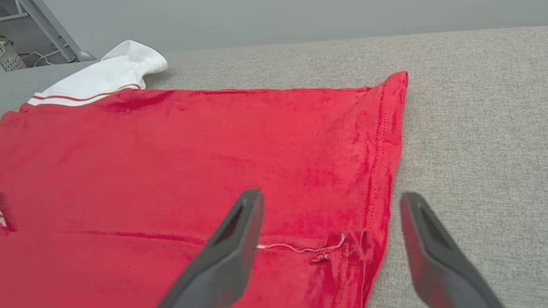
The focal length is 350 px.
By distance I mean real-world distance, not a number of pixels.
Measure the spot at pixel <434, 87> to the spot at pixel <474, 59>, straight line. Around 5.6 cm
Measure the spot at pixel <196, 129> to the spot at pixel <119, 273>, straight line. Around 13.0 cm
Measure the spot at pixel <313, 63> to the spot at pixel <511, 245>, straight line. Around 24.3 cm
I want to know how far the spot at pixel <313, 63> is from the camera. Around 34.6 cm
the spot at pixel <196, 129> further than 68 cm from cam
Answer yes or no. No
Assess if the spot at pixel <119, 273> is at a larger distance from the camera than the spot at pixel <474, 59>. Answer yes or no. No
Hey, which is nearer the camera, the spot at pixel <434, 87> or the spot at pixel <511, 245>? The spot at pixel <511, 245>
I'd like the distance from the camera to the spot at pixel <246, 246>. Around 8.6 cm
